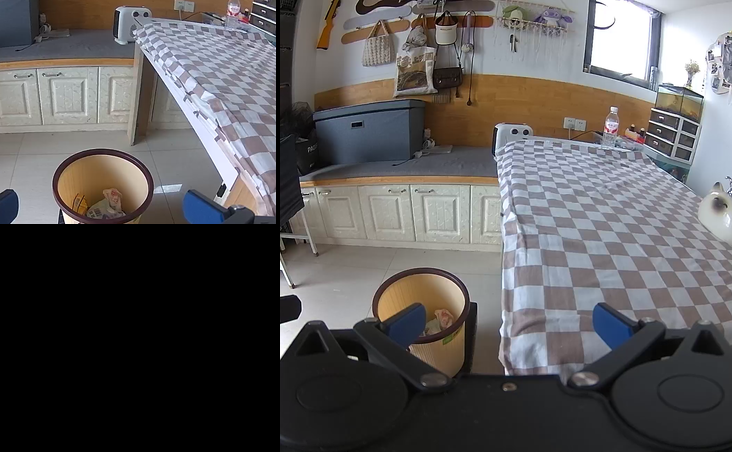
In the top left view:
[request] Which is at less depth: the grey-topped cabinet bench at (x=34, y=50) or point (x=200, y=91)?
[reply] point (x=200, y=91)
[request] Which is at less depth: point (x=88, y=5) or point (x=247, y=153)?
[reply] point (x=247, y=153)
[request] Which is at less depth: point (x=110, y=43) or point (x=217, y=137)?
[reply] point (x=217, y=137)
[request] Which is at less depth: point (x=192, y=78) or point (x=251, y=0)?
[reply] point (x=192, y=78)
